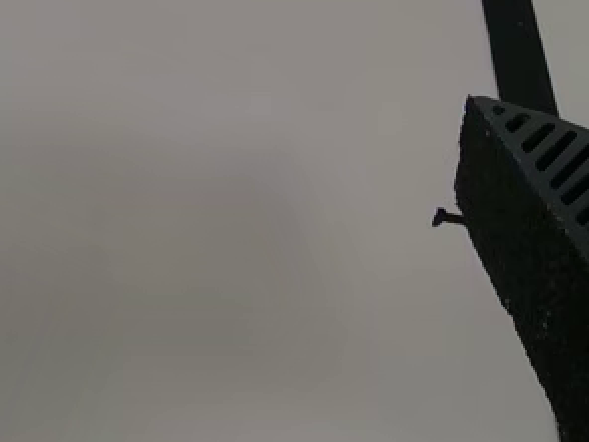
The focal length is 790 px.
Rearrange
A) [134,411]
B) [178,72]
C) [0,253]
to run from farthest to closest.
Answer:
[178,72] > [0,253] > [134,411]

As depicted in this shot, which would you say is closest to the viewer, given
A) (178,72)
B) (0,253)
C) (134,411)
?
(134,411)

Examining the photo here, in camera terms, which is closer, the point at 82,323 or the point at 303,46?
the point at 82,323

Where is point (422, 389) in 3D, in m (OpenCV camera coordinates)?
(0.043, 0.057, 0.278)

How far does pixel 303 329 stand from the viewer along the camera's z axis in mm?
287

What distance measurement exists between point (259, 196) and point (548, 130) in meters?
0.212

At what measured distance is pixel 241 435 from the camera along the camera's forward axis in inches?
10.53

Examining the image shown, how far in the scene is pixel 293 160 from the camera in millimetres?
322

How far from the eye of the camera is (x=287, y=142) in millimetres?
327

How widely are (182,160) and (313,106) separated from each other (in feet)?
0.204

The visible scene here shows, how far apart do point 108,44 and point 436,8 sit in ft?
0.512

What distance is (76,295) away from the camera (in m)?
0.289

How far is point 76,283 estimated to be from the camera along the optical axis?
29.1 centimetres

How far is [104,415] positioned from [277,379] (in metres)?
0.060

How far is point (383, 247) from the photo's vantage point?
30.4 centimetres

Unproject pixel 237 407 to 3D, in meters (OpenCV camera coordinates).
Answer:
(-0.020, 0.062, 0.272)

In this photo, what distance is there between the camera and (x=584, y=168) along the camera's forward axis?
98mm

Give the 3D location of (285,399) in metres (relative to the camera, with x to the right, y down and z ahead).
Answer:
(-0.003, 0.060, 0.274)

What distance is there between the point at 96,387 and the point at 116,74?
14.0cm

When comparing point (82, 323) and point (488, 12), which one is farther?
point (488, 12)

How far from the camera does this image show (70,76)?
1.115 ft

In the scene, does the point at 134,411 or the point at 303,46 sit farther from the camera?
the point at 303,46

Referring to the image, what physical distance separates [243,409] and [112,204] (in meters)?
0.096
